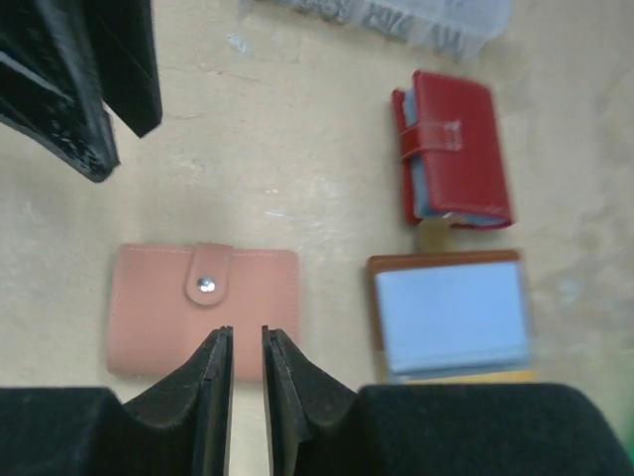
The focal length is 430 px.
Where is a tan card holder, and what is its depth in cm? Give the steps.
Location: (189, 290)
Edges: (110, 306), (298, 314)
Span in pixels = sqrt((298 - 110)**2 + (314 - 306)**2) = 188 px
Physical span ~ 10.5 cm
Distance from the camera = focal length * physical span / span in pixels = 430 * 10.5 / 188 = 24.0 cm
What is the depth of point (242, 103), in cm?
31.3
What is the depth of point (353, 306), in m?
0.28
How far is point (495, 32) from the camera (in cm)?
31.2
